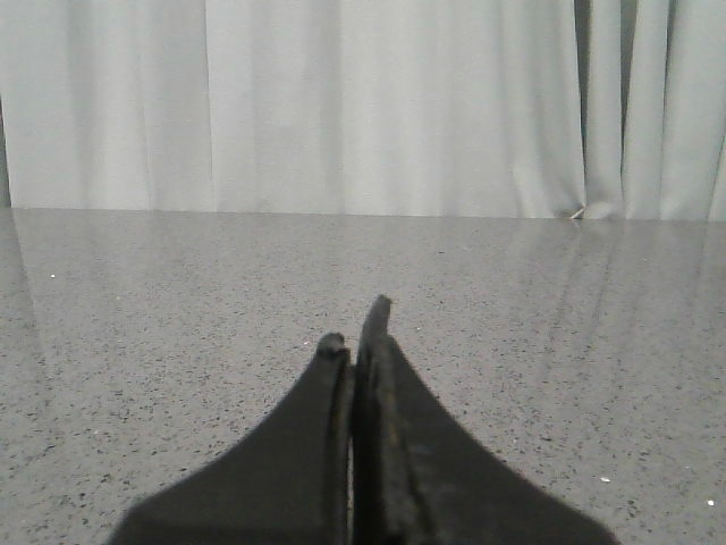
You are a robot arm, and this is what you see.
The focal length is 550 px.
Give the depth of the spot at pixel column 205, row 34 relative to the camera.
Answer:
729mm.
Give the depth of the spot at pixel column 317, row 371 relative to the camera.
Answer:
99mm.
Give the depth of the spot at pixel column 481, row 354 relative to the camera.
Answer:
382mm.
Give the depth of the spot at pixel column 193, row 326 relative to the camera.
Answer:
421mm.
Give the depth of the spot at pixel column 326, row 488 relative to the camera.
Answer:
61mm.
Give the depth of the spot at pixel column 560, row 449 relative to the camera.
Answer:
284mm.
